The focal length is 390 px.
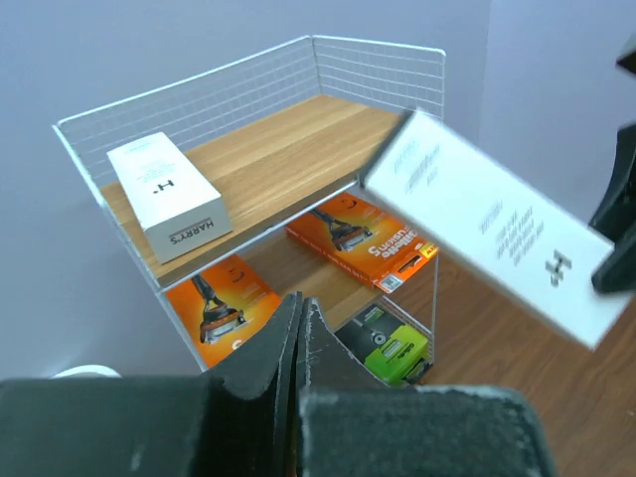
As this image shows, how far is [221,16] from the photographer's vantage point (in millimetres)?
452

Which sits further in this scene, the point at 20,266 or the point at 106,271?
the point at 106,271

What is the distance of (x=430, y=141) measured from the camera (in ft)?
0.741

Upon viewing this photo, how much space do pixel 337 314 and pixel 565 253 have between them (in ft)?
0.816

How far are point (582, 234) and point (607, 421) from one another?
1.529 ft

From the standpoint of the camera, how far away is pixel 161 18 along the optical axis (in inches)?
16.44

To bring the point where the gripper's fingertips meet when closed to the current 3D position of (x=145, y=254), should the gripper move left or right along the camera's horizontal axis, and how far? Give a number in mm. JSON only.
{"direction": "left", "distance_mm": 120}

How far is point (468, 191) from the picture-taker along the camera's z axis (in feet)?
0.733

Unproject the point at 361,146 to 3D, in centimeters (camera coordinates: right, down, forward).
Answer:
(3.5, -9.0, 36.5)

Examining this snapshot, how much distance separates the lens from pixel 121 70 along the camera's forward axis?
416 mm

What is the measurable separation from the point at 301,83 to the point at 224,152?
150 millimetres

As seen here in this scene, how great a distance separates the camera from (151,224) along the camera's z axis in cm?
25.3

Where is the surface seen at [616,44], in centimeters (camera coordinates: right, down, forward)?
(47.1, -31.8, 61.8)

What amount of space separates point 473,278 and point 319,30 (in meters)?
0.523

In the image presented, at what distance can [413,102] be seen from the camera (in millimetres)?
387

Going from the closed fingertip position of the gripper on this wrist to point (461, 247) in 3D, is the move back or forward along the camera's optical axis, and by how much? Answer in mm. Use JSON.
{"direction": "forward", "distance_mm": 73}

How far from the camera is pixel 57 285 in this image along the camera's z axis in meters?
0.472

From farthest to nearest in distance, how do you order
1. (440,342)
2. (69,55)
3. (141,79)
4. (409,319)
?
1. (440,342)
2. (409,319)
3. (141,79)
4. (69,55)

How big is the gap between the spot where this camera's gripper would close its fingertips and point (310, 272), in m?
0.331

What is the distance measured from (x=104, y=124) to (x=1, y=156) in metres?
0.117

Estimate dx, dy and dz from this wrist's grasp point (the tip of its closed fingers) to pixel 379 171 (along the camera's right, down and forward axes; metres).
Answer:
(0.040, -0.065, 0.078)

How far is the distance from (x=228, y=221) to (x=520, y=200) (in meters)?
0.194

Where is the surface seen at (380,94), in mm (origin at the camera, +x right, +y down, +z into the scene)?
(61, -160, 421)

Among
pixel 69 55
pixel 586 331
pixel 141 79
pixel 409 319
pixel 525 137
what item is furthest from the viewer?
pixel 525 137

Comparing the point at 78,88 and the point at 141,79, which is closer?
the point at 78,88

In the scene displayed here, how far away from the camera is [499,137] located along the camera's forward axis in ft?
2.836
